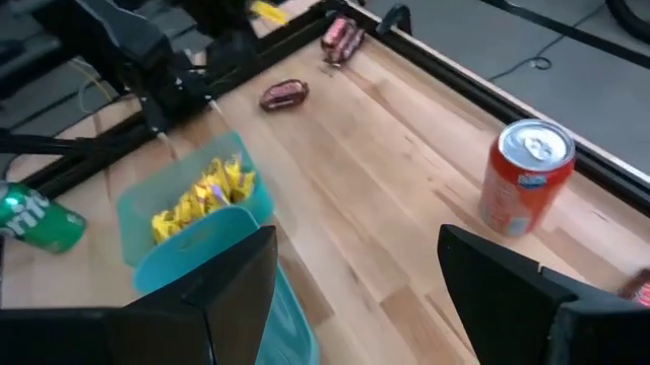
What's the grasp width for the dark brown candy bar at 285,94?
1: 0.087 m 2: 0.041 m 3: 0.060 m
2
length the dark brown candy bar at 285,94 please
1: 0.032 m 2: 0.020 m 3: 0.052 m 4: 0.086 m
4
